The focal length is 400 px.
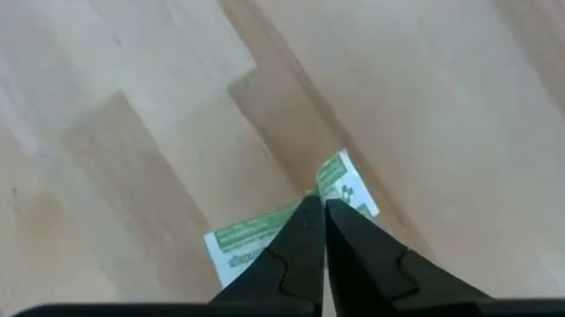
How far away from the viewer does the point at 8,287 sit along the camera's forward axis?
0.496ft

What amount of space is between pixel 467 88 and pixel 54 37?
0.446 feet

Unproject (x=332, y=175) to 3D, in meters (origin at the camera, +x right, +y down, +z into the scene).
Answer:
(0.016, 0.006, 0.129)

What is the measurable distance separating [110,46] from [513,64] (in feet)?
0.42

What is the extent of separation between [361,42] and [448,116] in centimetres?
3.5

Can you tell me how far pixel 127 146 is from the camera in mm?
138

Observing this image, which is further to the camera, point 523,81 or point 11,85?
point 11,85

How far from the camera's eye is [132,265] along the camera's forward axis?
0.14m

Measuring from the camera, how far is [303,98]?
128 millimetres

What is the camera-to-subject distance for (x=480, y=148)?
0.397 ft

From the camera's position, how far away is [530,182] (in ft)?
0.39

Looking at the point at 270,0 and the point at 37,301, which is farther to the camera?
the point at 37,301

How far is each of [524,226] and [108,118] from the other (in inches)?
5.46

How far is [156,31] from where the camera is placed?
13.3cm

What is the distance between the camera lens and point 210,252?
0.451ft

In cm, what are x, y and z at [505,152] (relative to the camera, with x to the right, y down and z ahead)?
(6.8, -0.2, 12.0)

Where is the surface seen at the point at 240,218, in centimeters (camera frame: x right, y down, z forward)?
(-1.4, 2.0, 13.5)

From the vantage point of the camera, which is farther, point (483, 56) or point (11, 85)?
point (11, 85)

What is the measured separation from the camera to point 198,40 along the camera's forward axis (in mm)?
131

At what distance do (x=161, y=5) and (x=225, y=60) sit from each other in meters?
0.03
